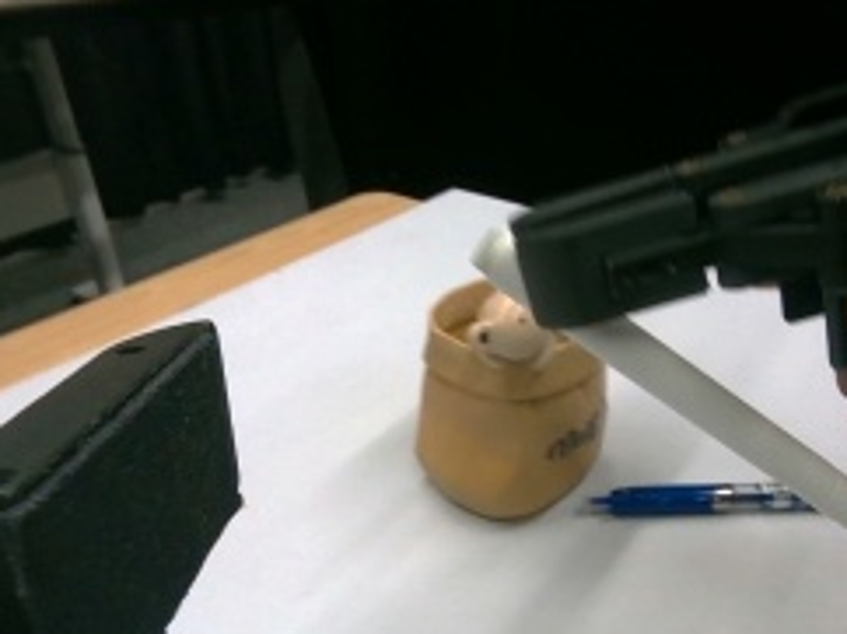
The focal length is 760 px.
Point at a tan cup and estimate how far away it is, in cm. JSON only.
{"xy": [512, 415], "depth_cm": 28.7}
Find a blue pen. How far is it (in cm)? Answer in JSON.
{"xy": [684, 499], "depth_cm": 31.6}
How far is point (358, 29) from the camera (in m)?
1.361
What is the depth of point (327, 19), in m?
1.401
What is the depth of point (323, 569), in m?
0.293
